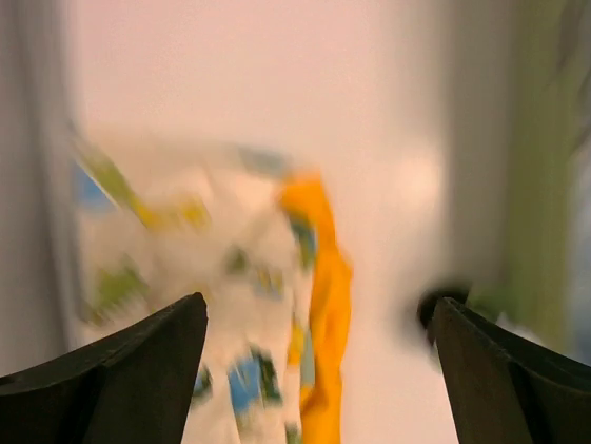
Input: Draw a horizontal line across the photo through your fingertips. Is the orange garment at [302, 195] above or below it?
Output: In the photo, the orange garment at [302, 195] is above the fingertips.
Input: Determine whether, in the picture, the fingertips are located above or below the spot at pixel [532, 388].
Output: The fingertips appear above the spot at pixel [532, 388] in the picture.
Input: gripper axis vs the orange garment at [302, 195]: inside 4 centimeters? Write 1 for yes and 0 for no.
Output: 0
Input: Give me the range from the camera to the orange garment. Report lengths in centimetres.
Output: The orange garment lies at roughly 31 centimeters from the camera.
